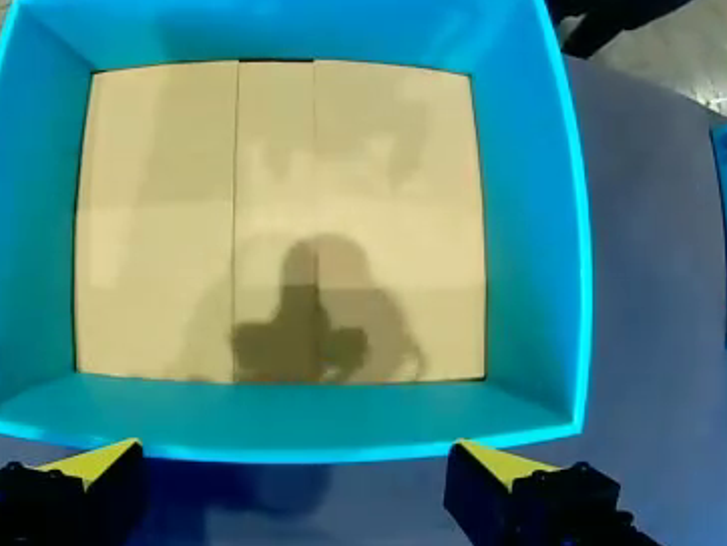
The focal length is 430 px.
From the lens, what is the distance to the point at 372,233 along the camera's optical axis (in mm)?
344

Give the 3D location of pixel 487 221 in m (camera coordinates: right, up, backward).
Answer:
(0.107, 0.044, -0.354)

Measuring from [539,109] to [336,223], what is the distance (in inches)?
7.09

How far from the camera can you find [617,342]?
38.7cm

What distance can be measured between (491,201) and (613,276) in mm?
170

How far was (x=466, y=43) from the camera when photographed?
309 millimetres

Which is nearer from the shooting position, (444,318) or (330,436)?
(330,436)

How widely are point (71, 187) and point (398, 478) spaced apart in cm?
38.4

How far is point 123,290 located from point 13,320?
0.343 ft

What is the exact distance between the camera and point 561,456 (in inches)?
14.68

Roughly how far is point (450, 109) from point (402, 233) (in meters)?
0.125

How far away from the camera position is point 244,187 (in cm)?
32.9

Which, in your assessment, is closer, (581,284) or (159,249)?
(581,284)

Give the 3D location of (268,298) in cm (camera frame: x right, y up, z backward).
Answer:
(-7.5, -2.0, -32.9)

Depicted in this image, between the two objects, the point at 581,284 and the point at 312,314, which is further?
the point at 312,314

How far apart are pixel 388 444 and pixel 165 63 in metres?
0.354

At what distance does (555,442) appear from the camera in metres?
0.372

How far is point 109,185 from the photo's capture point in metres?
0.309

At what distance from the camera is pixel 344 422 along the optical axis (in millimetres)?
244

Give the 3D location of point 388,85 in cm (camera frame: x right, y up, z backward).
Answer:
(2.6, 16.5, -35.0)

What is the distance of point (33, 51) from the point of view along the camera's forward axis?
209mm
